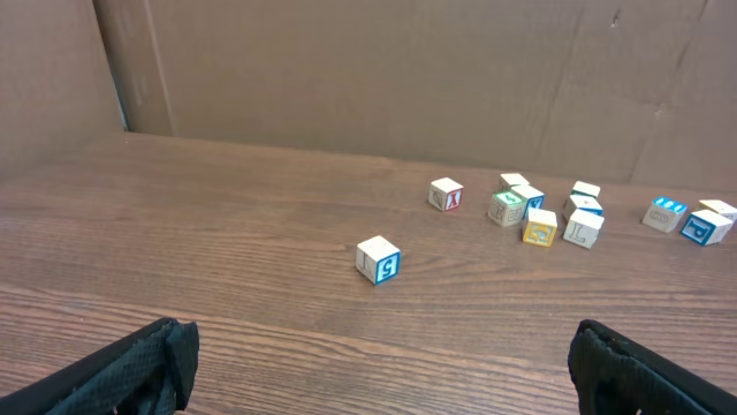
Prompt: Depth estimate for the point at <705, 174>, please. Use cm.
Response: 56.2 cm

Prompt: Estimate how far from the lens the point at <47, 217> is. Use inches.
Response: 17.1 in

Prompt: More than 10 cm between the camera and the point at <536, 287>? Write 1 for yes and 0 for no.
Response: 1

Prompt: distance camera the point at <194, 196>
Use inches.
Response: 19.1 in

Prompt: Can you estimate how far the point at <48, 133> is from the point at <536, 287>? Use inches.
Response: 28.6 in

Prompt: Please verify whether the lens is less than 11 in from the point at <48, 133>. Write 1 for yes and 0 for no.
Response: 0

